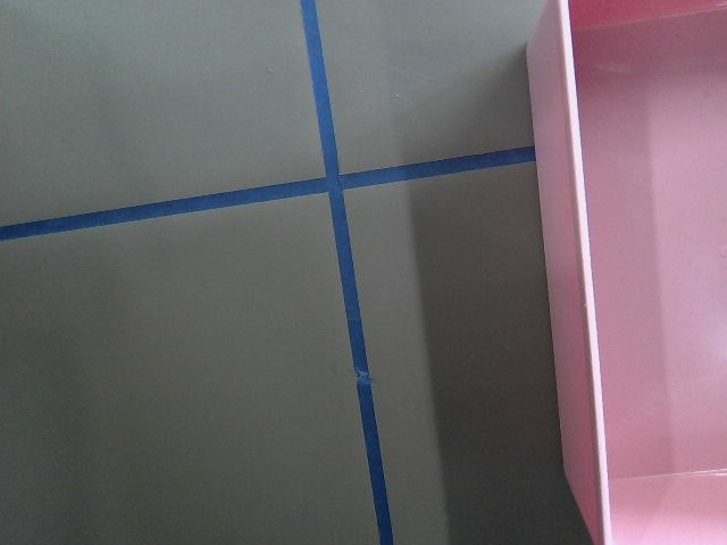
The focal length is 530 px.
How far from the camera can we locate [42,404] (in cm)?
39.2

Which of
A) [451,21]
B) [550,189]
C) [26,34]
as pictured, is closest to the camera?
[550,189]

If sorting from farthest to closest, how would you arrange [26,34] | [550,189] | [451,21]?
[26,34], [451,21], [550,189]

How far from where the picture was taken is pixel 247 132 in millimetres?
357

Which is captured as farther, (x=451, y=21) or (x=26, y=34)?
(x=26, y=34)

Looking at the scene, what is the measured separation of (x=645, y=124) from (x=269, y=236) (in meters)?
0.254

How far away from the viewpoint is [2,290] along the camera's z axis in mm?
384

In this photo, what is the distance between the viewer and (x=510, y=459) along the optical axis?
370 millimetres

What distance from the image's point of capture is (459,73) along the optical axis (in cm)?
34.1

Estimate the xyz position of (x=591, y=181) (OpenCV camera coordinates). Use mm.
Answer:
(146, -61, 340)

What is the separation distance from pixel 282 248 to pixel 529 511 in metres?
0.255

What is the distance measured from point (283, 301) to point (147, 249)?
0.103 metres

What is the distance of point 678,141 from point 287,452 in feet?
1.099

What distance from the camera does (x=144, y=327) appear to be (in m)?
0.379

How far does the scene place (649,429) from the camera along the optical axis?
0.357 metres

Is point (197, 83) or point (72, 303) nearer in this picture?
point (197, 83)

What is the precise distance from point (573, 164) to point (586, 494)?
0.186m

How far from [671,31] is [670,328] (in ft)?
0.617

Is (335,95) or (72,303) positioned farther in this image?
(72,303)

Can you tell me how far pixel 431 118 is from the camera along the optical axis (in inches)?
13.63

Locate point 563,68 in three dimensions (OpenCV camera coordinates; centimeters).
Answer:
(9.3, -9.6, 24.6)

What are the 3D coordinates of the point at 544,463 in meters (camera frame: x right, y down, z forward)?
(0.126, 0.131, 0.368)

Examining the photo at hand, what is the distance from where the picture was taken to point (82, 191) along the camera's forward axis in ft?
1.214
